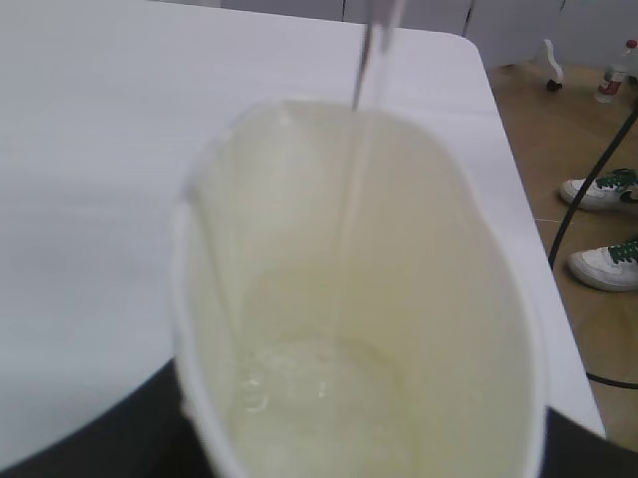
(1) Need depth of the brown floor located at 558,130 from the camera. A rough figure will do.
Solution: roughly 161 cm
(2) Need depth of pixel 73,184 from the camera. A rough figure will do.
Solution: roughly 28 cm
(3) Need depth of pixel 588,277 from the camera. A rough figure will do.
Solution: roughly 113 cm
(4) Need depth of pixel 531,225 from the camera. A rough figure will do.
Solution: roughly 29 cm
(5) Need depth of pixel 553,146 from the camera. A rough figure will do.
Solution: roughly 155 cm
